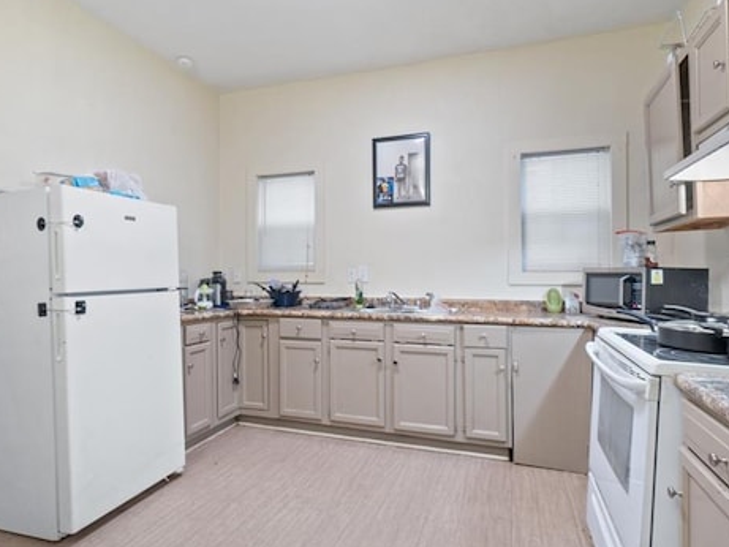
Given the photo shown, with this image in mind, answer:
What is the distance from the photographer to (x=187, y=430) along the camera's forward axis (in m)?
2.85

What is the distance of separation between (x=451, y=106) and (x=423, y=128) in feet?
0.90

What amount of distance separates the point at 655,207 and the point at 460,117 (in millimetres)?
1541

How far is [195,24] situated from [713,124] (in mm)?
3055

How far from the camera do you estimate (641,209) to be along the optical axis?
121 inches

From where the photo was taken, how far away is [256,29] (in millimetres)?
3030

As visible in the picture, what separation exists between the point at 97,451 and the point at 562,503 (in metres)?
2.30

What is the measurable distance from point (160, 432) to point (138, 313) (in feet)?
2.24

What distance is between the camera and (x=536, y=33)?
3142 mm

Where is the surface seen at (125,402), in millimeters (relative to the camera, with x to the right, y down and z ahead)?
(-1194, 644, 2169)

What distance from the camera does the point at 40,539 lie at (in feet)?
6.38

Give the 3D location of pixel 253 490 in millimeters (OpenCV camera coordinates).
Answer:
(-608, 1192, 2394)

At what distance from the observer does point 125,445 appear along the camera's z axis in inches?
85.3

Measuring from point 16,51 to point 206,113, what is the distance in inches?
65.7

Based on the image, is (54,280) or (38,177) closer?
(54,280)

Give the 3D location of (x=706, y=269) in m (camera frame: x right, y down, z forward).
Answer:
(1.85, -0.02, 2.39)

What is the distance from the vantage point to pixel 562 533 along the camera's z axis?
2007 mm

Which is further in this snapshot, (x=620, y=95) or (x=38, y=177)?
(x=620, y=95)

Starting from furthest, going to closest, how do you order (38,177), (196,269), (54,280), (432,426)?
1. (196,269)
2. (432,426)
3. (38,177)
4. (54,280)

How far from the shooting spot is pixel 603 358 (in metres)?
1.80

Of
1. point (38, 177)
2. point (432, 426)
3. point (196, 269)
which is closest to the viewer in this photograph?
point (38, 177)

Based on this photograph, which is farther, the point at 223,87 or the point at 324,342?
the point at 223,87

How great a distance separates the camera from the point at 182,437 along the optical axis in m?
2.57
